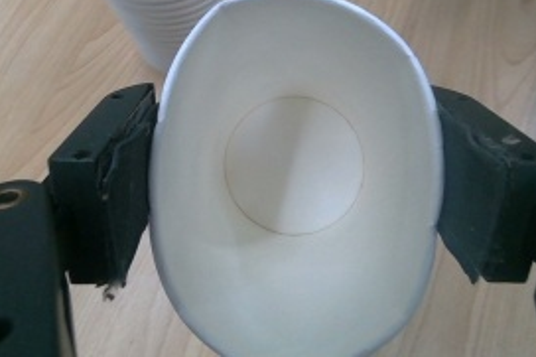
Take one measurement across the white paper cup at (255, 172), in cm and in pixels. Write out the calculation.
Physical size ≈ 6.1 cm
Opposite edges: (150, 172), (442, 172)
Apparent size = 442 − 150 = 292 px
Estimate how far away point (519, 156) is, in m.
0.071
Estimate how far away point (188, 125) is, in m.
0.101
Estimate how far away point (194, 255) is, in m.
0.097
